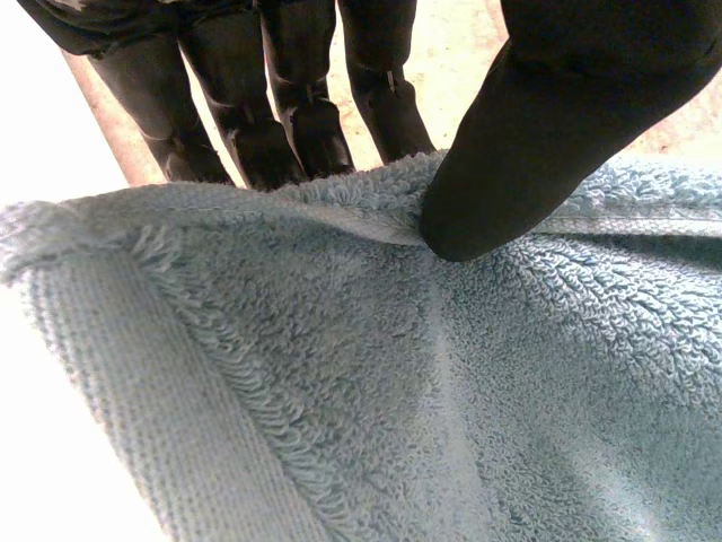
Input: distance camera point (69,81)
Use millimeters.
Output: About 592 millimeters
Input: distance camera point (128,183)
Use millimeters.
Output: About 615 millimeters
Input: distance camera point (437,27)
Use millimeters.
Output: About 606 millimeters
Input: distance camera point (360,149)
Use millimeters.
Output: About 618 millimeters
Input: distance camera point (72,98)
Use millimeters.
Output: About 580 millimeters
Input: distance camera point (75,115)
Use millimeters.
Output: About 568 millimeters
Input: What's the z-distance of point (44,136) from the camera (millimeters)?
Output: About 489 millimeters
